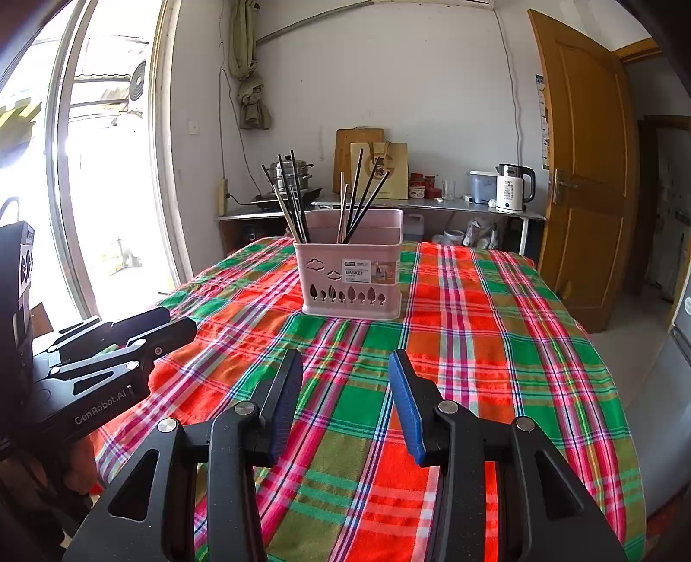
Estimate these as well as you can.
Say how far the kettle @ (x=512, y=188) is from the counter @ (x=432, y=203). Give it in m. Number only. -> 0.422
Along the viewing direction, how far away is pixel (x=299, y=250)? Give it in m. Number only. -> 0.356
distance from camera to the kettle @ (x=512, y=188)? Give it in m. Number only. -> 0.994
